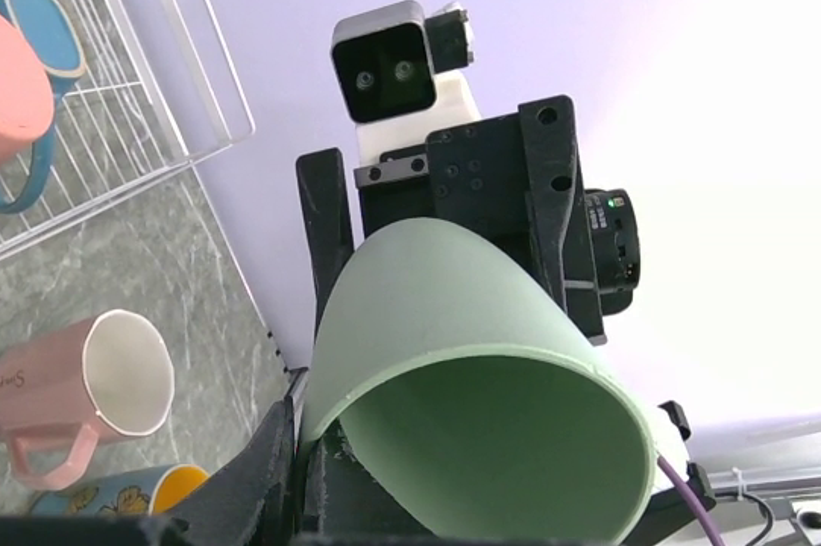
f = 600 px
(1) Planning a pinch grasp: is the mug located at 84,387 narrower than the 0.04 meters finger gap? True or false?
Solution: false
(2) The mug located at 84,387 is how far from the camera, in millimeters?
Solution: Depth: 339 millimeters.
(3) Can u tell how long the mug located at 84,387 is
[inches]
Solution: I make the mug located at 84,387 about 4.7 inches.
